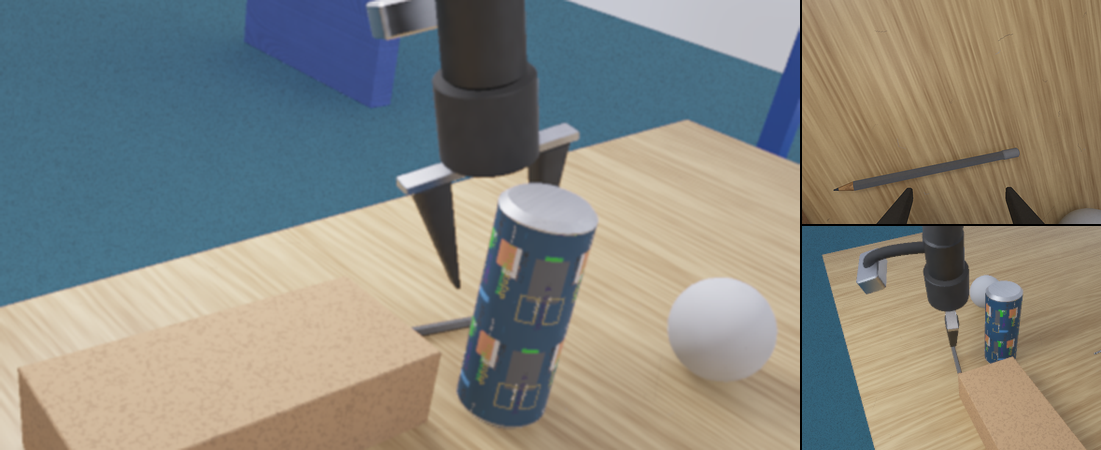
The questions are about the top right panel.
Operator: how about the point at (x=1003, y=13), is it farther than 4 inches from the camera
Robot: Yes.
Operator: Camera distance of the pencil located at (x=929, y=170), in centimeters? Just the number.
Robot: 18.4
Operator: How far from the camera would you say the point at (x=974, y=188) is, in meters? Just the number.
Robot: 0.207
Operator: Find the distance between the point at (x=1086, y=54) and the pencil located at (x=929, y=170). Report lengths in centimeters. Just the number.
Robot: 15.4
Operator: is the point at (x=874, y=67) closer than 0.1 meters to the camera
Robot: No.
